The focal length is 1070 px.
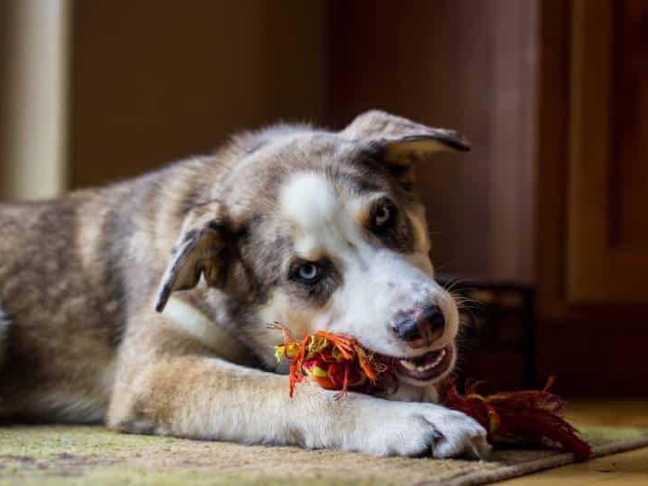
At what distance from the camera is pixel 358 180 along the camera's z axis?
7.60ft

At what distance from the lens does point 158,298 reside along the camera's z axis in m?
2.23

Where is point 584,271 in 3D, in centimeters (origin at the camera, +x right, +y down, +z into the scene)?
(92, 10, 379)

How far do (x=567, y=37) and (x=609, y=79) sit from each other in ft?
0.69

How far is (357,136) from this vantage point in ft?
8.35

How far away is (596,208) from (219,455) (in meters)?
2.19

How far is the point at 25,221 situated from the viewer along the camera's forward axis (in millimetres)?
2885

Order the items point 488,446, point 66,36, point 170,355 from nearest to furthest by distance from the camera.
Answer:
point 488,446
point 170,355
point 66,36

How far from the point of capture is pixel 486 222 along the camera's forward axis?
398 centimetres

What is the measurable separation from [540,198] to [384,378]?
6.01ft

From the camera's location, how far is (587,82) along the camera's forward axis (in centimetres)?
378

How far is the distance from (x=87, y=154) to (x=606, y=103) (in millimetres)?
1823

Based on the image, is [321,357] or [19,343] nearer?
[321,357]

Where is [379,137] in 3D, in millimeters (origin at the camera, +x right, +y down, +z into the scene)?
(129, -244, 2478)

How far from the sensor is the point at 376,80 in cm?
441

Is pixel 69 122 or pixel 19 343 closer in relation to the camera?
pixel 19 343

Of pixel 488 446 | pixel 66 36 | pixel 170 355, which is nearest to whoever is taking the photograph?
pixel 488 446

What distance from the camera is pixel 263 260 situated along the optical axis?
2321 mm

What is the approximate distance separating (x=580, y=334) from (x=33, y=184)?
205cm

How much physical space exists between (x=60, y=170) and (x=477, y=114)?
154cm

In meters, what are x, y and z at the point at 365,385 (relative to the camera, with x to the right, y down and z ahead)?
(0.09, 0.29, 2.18)

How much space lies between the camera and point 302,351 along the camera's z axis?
7.10 ft

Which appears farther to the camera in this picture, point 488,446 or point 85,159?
point 85,159
